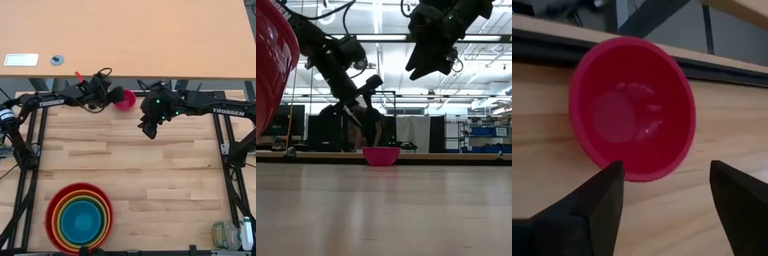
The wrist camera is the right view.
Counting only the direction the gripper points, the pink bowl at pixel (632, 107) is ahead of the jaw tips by 145 mm.
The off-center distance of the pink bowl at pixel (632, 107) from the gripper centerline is 29 mm left.
